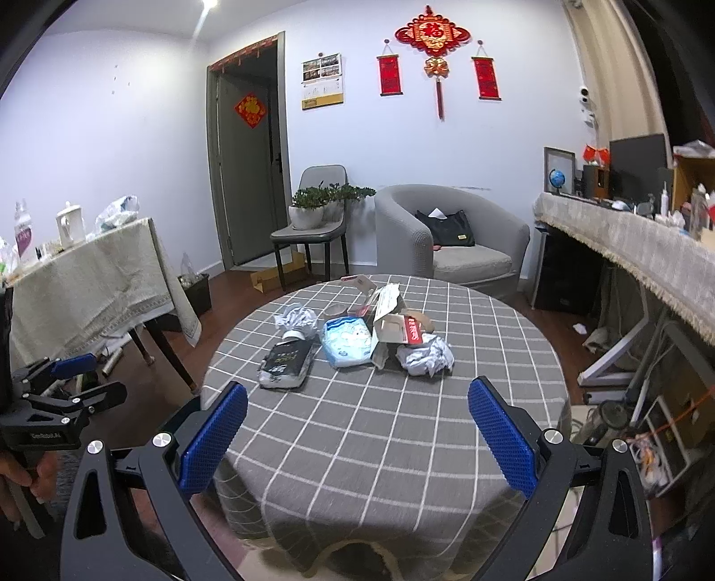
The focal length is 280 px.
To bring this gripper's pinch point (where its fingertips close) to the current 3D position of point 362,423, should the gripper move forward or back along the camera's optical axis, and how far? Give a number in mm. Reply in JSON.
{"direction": "forward", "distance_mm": 119}

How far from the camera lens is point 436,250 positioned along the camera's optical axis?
1.303 metres

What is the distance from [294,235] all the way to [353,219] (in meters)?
0.514

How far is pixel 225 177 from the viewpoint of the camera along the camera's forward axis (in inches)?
87.32

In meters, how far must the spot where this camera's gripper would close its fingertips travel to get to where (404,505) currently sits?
0.129

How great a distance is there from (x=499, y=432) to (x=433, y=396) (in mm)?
202

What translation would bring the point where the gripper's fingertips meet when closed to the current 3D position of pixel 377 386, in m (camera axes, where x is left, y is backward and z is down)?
(-0.022, -0.165, 0.058)

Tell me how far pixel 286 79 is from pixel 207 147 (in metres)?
0.989

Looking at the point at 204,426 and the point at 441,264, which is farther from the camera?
the point at 441,264

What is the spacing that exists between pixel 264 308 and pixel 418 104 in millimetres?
1647

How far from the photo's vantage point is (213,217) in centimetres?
224.1

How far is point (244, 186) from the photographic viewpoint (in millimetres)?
2416

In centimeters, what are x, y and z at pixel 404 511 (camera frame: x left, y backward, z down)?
(-3.5, -16.0, 15.9)

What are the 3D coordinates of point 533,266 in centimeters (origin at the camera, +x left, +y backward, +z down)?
(-107.6, -141.7, -21.5)

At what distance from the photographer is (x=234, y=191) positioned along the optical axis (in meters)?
2.348

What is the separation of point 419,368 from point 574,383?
105.8 centimetres

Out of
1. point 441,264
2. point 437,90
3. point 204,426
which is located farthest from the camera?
point 437,90

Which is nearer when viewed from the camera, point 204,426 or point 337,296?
point 204,426

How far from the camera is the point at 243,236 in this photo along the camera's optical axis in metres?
2.561

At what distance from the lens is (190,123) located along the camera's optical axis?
168.7cm

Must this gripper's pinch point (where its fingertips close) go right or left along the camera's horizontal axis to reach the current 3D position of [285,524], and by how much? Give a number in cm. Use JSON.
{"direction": "left", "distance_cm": 6.1}

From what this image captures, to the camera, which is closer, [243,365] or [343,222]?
[243,365]

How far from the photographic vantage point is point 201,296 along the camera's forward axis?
5.262ft

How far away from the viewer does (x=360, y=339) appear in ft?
1.131

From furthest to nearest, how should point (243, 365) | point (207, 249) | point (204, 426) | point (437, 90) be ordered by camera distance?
point (207, 249), point (437, 90), point (243, 365), point (204, 426)

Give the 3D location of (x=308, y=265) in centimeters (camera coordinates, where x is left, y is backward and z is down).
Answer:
(36.7, -204.0, -27.2)

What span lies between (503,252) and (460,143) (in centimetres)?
76.3
